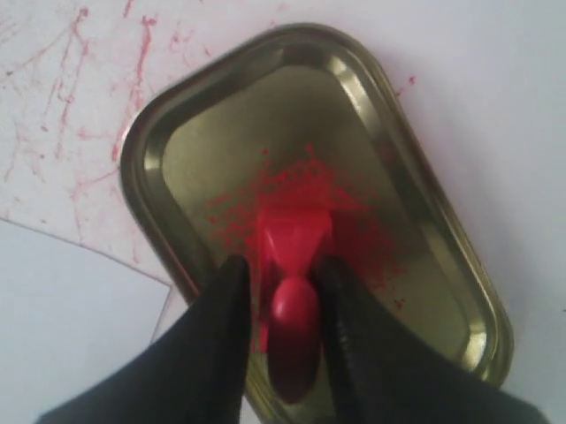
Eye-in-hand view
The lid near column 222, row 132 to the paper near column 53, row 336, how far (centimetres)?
Close to 9.2 centimetres.
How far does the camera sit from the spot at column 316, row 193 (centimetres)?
That's 13.9 centimetres.
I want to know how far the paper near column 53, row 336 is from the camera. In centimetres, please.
15.2 centimetres, roughly.
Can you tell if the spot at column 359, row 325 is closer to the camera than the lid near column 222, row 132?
Yes
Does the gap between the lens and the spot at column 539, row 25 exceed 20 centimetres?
No
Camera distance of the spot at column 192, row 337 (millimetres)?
I'd say 81 millimetres.
